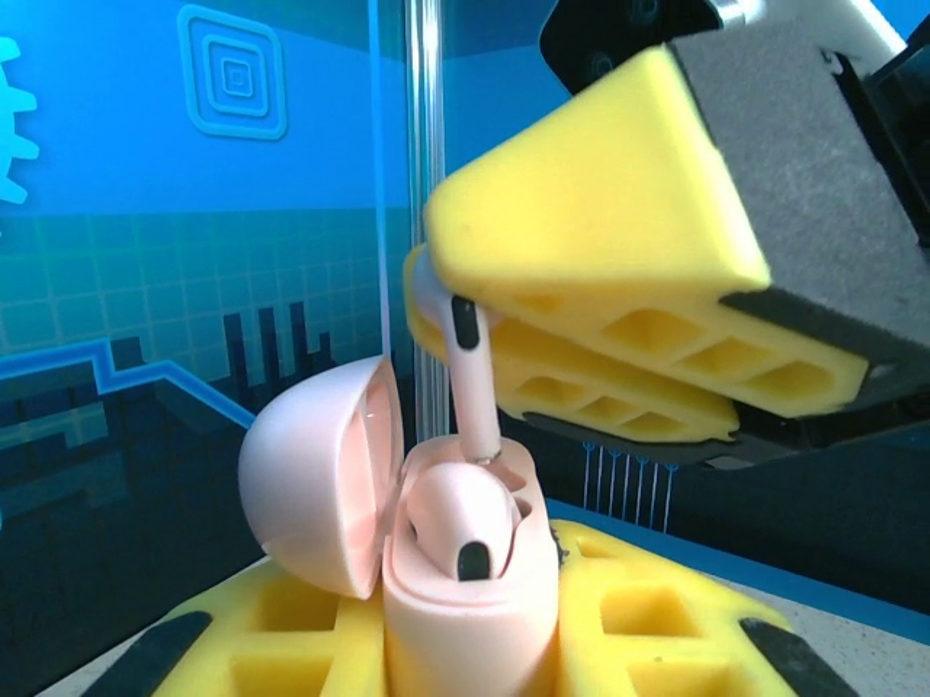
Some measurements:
Keeping the tiny pale pink plastic earbud near (462,514) visible while masking the lid, from which side of the image should a card slide in: left or right? Left
If the arm is centered on the lid and needs to be centered on the tiny pale pink plastic earbud near (462,514), does it move right or left in the camera view? Right
